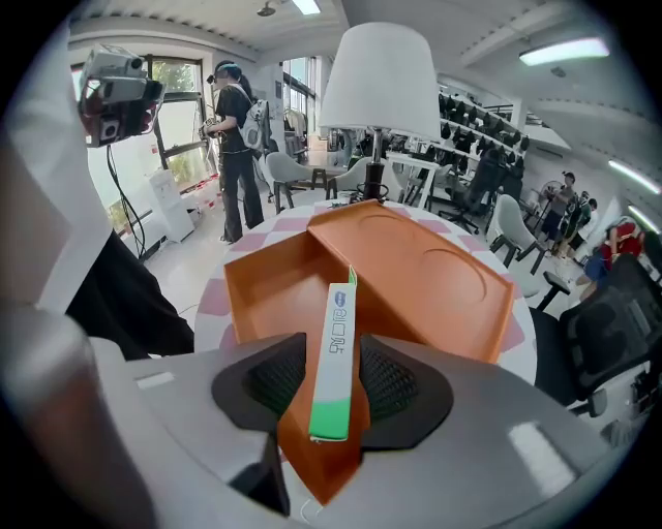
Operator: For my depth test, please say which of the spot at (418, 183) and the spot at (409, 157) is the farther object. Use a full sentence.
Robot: Between the spot at (418, 183) and the spot at (409, 157), the more distant from the lens is the spot at (418, 183).
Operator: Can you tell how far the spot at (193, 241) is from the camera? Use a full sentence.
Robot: The image puts the spot at (193, 241) at a depth of 155.2 centimeters.
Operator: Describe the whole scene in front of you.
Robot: My gripper is holding a slim white and green box above an open orange box on a round table with a pink and white checked top. A lamp with a white shade stands at the back of the table. Around it is a bright room with chairs, windows, ceiling lights and several people.
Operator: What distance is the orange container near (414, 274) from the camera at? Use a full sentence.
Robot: The depth at the orange container near (414, 274) is 14.6 centimeters.
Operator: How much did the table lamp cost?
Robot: I can't tell the lamp's price from a photo.
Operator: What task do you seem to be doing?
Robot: Putting a small box into, or taking it out of, an open box.
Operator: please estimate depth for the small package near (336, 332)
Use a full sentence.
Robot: The image puts the small package near (336, 332) at a depth of 9.4 centimeters.
